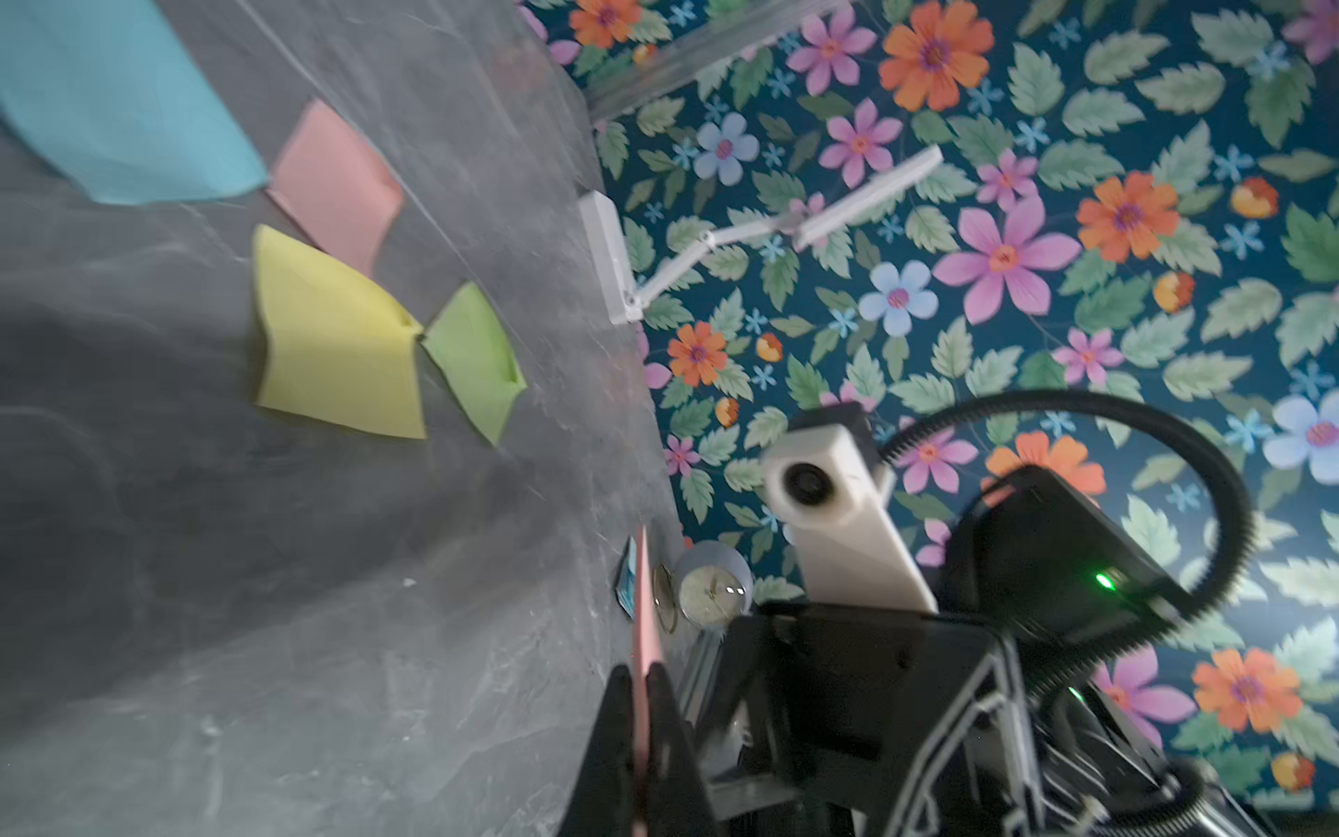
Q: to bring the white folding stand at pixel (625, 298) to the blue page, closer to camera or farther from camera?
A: closer
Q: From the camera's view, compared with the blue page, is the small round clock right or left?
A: right
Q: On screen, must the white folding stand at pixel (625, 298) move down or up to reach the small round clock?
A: down
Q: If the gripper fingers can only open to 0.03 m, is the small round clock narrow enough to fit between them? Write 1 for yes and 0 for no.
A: 0
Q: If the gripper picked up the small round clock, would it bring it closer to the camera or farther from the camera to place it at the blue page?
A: closer
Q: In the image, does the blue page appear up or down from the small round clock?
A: up
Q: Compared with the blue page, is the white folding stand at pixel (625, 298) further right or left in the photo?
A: right
